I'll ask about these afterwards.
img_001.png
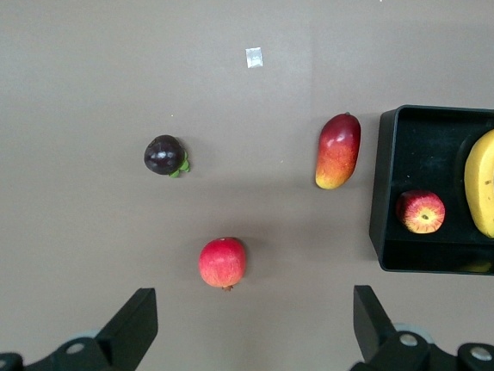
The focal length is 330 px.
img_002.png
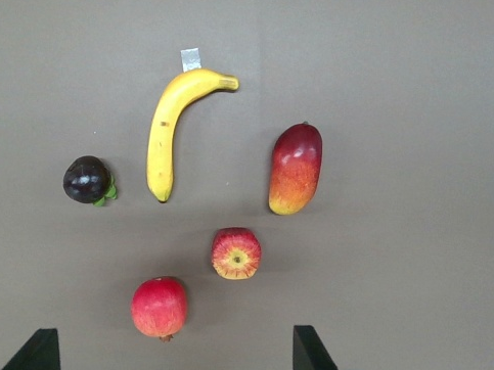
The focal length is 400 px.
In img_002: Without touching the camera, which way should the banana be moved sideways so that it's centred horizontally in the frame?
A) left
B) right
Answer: B
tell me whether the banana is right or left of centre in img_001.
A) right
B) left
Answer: A
